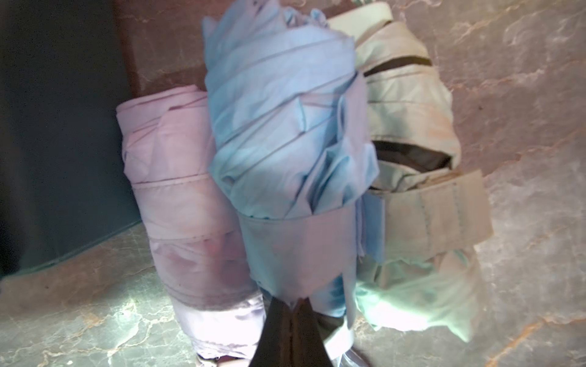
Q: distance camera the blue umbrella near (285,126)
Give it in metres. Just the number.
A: 0.072
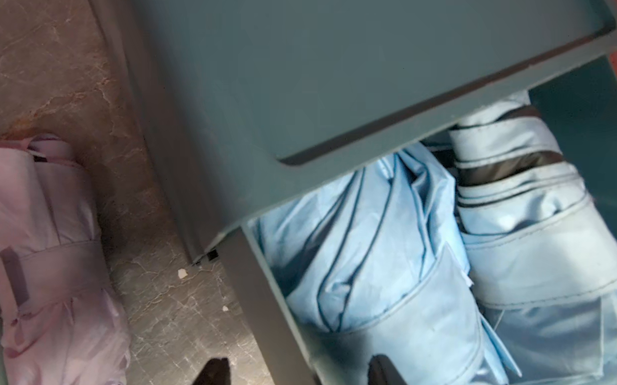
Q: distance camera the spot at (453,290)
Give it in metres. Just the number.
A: 0.109
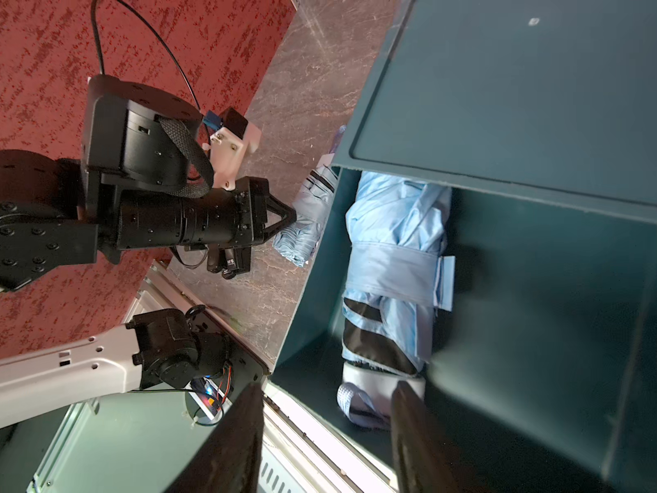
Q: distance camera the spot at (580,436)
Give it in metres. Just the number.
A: 0.157
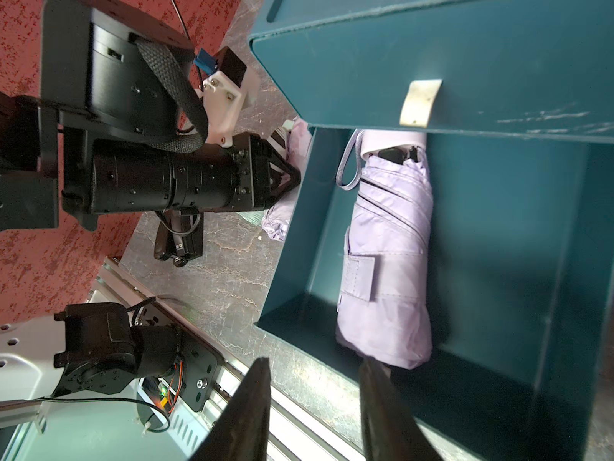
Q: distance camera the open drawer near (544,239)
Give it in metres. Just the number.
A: 0.174
